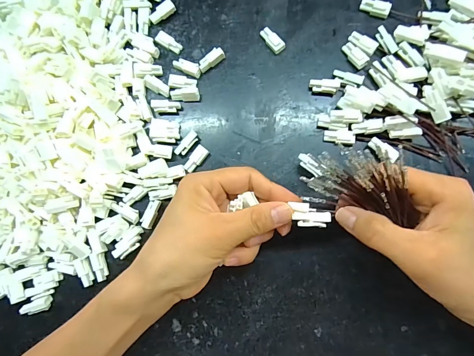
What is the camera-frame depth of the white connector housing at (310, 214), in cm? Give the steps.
Opposite edges: (292, 214), (331, 217)
Real span across the line of sight ≈ 2.7 cm
Span in the image = √((331 - 292)² + (217 - 214)²) = 39 px
Focal length ≈ 320 px
Distance from the camera = focal length · real span / span in the image = 320 · 2.7 / 39 = 22.2 cm
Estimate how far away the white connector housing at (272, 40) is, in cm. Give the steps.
Opposite edges: (262, 29), (282, 51)
Real span across the line of sight ≈ 2.6 cm
Span in the image = √((282 - 262)² + (51 - 29)²) = 30 px
Distance from the camera = focal length · real span / span in the image = 320 · 2.6 / 30 = 27.7 cm
